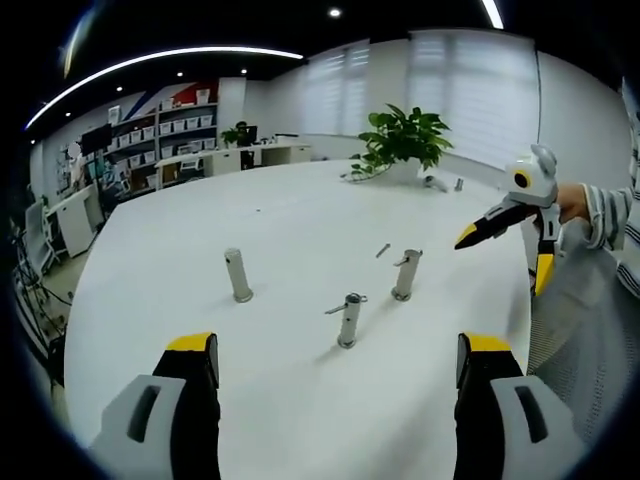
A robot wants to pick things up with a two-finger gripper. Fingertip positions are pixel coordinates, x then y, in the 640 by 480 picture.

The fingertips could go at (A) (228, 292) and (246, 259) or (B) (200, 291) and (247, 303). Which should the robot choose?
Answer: A

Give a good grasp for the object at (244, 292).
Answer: [[223, 272], [251, 276]]

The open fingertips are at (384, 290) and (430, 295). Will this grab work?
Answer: No

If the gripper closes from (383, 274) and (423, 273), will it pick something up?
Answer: Yes

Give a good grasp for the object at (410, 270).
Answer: [[386, 268], [425, 279]]

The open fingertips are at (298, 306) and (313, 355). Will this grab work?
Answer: No

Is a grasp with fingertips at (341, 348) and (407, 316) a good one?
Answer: No

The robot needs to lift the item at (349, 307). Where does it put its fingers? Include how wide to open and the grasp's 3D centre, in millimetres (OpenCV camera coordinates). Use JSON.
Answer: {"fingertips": [[339, 300], [356, 347]], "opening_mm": 57, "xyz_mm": [11, 69, 182]}

